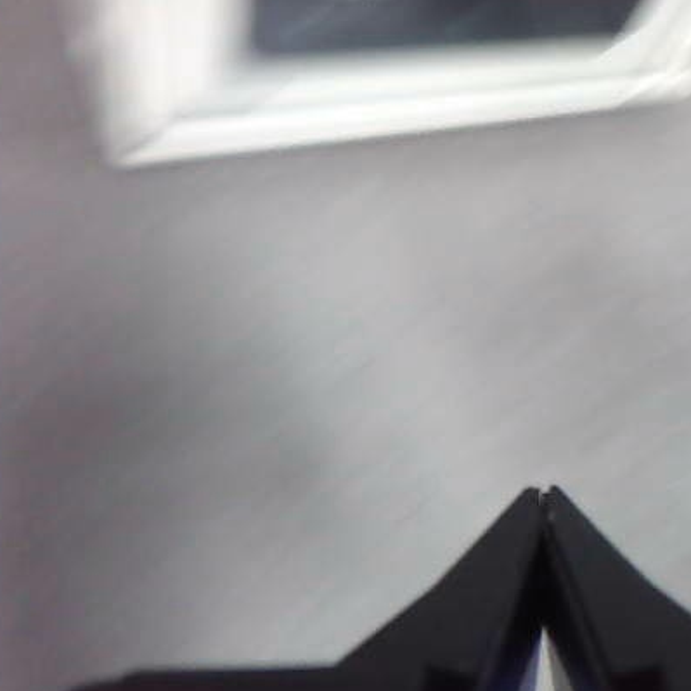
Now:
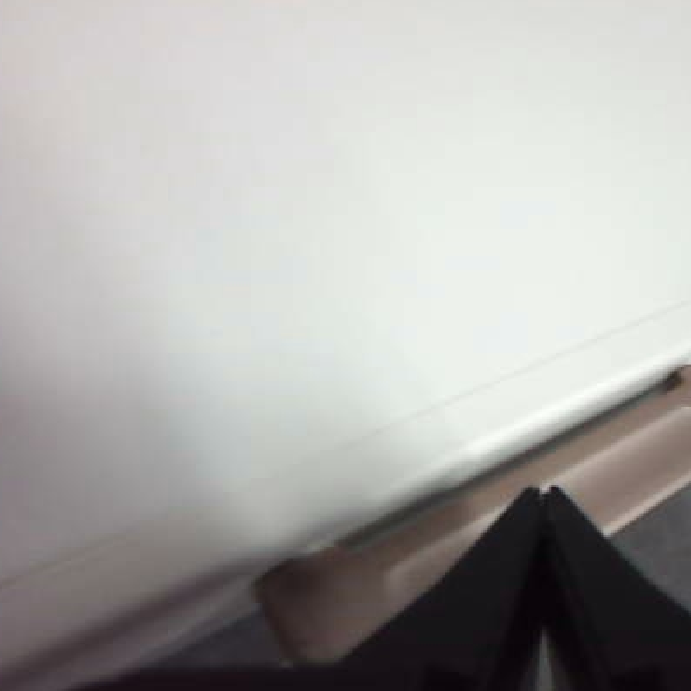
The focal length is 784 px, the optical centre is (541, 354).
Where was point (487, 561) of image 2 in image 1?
on the gripper
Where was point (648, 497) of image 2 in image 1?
out of view
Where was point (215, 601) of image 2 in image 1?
out of view
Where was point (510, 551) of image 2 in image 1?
on the gripper
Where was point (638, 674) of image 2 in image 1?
on the gripper
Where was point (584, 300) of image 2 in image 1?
out of view
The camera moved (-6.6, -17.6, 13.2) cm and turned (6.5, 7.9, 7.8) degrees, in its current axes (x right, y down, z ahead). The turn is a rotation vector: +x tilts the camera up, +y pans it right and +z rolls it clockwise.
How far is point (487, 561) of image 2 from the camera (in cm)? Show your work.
Match in image 1: it moves with the camera, so can't triangulate
Depth by eye ~ 10.1 cm
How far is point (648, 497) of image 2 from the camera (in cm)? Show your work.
Match in image 1: out of view, so can't triangulate
Depth by eye ~ 19.1 cm
